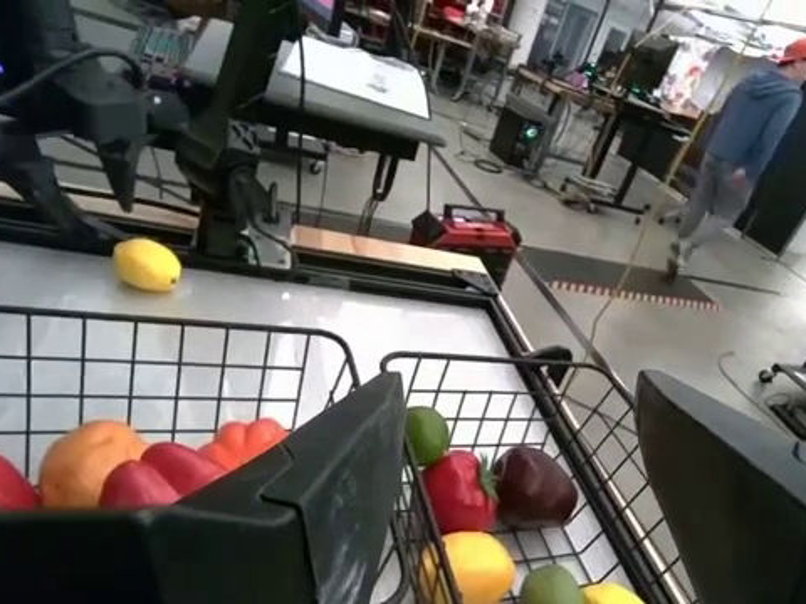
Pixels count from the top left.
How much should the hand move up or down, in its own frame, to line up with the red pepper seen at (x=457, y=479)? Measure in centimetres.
It's 22.2 centimetres down in the gripper's frame.
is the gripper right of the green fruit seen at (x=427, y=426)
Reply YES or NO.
YES.
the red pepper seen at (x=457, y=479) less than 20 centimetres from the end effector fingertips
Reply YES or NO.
NO.
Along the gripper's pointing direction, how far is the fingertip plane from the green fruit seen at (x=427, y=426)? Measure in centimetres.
Around 28.9 centimetres to go.
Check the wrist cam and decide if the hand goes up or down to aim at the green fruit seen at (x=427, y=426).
Down, in its own frame.
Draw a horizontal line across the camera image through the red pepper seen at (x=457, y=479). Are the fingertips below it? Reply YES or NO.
NO.
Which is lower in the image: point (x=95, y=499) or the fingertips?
In the image, point (x=95, y=499) appears lower than the fingertips.
